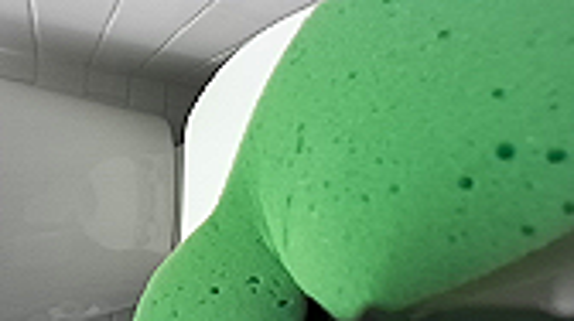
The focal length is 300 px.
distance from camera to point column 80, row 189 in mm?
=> 416 mm
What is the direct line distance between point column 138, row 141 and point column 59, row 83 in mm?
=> 224 mm
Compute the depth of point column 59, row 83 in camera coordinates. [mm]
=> 546 mm
